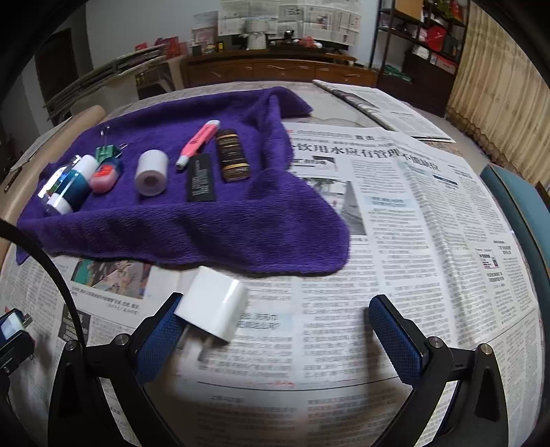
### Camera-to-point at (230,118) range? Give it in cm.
23.3 cm

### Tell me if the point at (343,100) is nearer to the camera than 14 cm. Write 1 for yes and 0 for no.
0

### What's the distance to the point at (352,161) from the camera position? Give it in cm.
19.3 cm

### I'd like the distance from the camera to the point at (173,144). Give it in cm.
20.3 cm

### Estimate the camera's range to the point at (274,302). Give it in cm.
11.4 cm

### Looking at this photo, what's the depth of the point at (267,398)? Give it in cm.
8.3 cm

